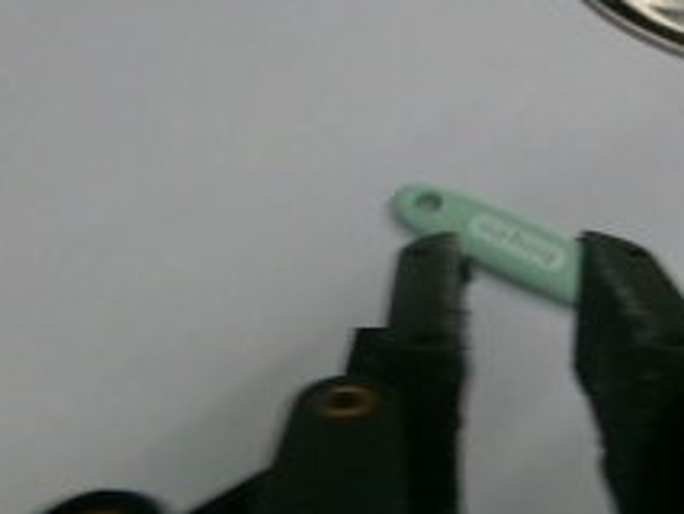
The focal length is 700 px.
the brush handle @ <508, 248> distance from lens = 0.171 metres
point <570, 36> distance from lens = 0.211 metres
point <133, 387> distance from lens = 0.173 metres
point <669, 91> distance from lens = 0.194 metres
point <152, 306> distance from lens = 0.183 metres
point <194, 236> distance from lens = 0.192 metres
